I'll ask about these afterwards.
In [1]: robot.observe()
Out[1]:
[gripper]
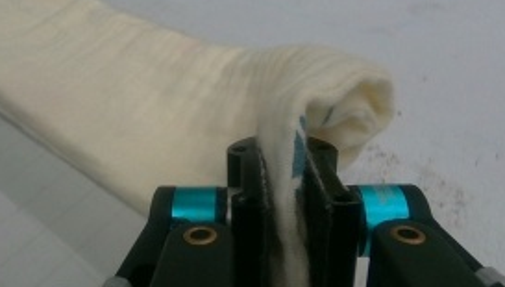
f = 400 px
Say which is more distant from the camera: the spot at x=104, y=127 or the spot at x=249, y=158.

the spot at x=104, y=127

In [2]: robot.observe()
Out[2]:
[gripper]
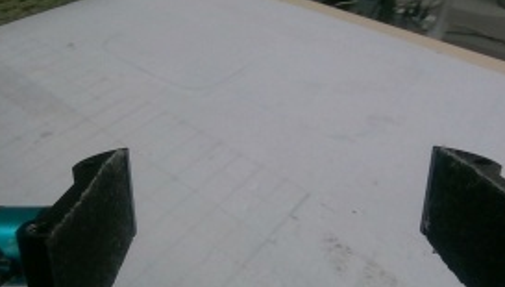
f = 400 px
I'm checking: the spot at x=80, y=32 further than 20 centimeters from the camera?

yep

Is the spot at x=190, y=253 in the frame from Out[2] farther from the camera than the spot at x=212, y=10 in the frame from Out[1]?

nope

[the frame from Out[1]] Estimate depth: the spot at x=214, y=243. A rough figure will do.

6 centimeters

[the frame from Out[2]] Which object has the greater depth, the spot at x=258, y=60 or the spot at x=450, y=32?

the spot at x=450, y=32

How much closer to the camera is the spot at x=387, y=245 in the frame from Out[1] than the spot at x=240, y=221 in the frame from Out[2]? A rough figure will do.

18 centimeters

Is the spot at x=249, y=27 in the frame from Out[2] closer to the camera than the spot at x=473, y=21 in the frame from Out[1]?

nope

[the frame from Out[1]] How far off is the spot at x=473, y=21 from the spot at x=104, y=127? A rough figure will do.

22 centimeters

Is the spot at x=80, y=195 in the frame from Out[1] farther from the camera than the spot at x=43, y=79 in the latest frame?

nope

